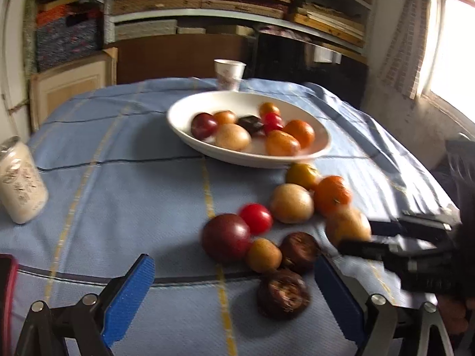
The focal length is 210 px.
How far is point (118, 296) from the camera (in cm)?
7.0
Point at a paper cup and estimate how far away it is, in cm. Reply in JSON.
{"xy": [230, 71], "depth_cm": 44.5}
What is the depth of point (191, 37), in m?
0.960
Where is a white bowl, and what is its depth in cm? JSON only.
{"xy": [243, 103], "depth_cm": 39.5}
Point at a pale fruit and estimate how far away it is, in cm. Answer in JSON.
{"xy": [292, 205], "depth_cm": 19.2}
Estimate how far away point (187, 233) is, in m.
0.187
